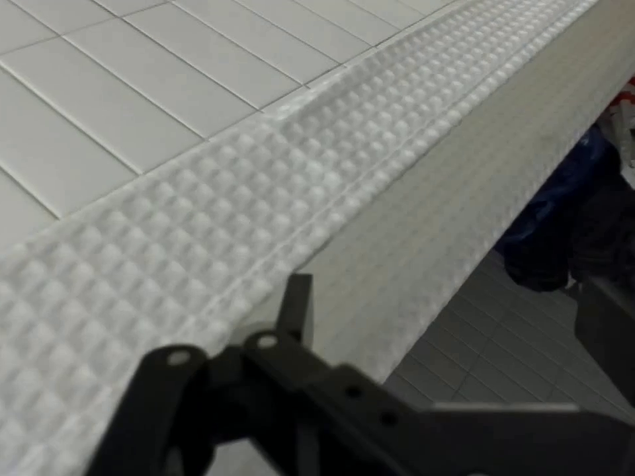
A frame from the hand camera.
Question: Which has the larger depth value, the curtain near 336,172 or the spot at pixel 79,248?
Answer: The curtain near 336,172

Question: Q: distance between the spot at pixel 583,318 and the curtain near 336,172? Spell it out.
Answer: One hundred millimetres

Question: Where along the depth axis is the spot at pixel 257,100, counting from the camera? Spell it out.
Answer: Five hundred thirty-eight millimetres

